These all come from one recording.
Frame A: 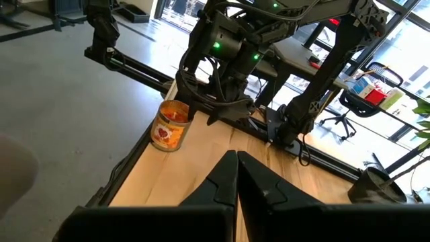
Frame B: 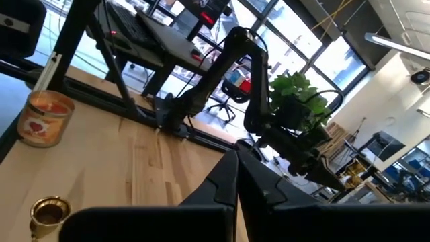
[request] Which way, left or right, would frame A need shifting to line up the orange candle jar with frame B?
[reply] left
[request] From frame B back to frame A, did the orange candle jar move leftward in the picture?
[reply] no
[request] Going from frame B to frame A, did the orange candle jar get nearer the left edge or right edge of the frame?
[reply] right edge
